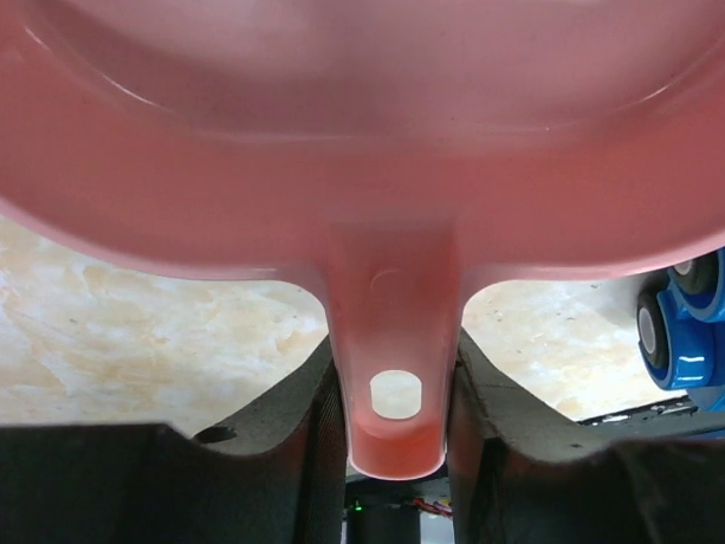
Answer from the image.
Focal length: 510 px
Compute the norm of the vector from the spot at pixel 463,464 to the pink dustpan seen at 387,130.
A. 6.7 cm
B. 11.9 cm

A

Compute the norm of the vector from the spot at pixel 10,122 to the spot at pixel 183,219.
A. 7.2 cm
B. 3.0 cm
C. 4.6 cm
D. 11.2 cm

B

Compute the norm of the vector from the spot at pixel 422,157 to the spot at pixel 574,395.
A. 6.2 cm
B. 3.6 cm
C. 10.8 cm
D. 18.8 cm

D

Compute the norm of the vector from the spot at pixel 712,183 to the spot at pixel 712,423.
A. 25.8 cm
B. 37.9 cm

A

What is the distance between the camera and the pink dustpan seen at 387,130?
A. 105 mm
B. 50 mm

A

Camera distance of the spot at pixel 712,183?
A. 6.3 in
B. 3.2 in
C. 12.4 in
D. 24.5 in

B

